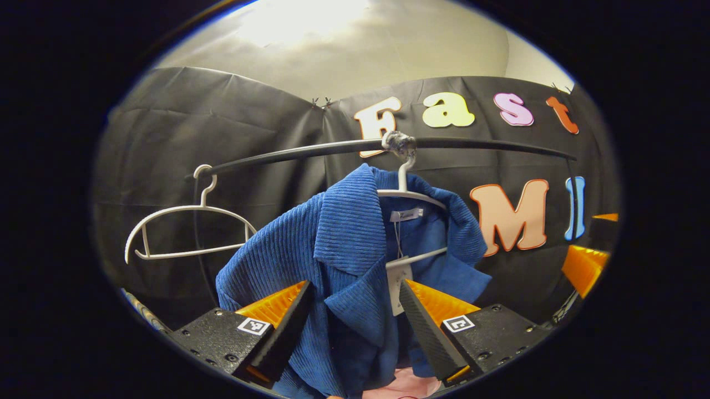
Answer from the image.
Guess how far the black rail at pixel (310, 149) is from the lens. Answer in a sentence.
The range from the camera to the black rail at pixel (310, 149) is 22.3 cm.

